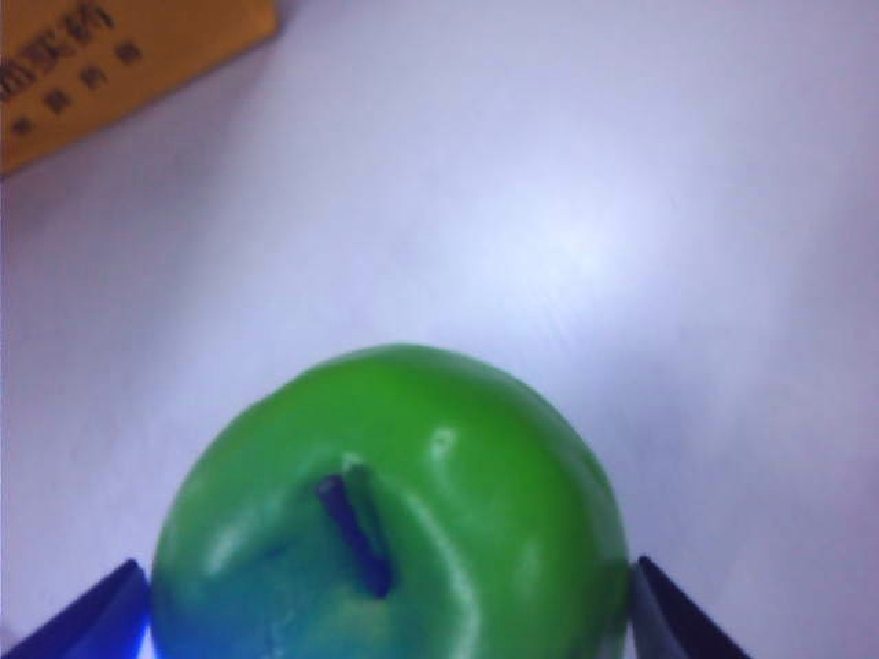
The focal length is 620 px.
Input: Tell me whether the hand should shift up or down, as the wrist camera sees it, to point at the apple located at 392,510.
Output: Up.
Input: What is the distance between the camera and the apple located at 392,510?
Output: 0.082 m.
